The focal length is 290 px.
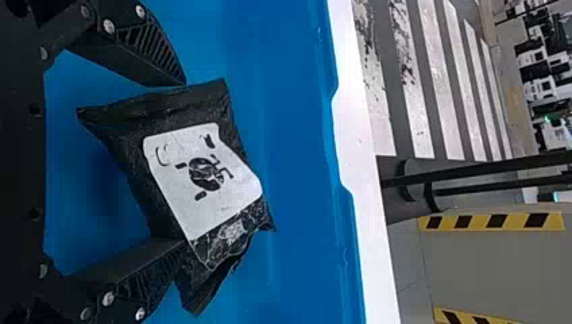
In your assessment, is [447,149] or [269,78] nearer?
[269,78]

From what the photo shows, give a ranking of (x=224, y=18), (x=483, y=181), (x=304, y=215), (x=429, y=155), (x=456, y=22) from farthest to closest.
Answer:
(x=456, y=22) → (x=483, y=181) → (x=429, y=155) → (x=224, y=18) → (x=304, y=215)

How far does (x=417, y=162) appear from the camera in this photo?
7.722ft

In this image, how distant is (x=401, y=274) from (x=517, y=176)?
4.65 meters

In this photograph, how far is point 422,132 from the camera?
2533mm

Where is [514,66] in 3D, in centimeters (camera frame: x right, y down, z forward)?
(529.9, -222.1, 686.6)

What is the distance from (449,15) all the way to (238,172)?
15.397 feet

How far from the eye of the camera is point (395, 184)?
148.5 centimetres

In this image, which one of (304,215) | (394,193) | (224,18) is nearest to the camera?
(304,215)

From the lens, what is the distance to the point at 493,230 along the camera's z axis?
180.2 centimetres

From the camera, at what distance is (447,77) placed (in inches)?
129.76

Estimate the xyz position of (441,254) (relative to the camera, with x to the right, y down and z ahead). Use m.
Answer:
(1.043, 0.648, 2.009)

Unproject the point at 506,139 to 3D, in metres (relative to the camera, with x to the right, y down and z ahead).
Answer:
(3.753, -0.364, 5.047)

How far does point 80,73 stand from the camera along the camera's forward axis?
18.5 centimetres

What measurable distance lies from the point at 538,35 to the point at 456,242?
315.67 inches

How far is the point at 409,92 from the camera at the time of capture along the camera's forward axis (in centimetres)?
248.5

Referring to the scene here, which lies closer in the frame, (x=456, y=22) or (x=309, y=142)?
(x=309, y=142)

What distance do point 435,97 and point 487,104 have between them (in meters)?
2.26

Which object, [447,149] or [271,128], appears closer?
[271,128]

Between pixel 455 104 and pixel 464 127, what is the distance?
1.035 feet

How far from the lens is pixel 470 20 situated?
475.8 centimetres

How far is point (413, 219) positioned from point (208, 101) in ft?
7.12

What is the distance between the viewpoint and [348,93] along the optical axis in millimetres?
398
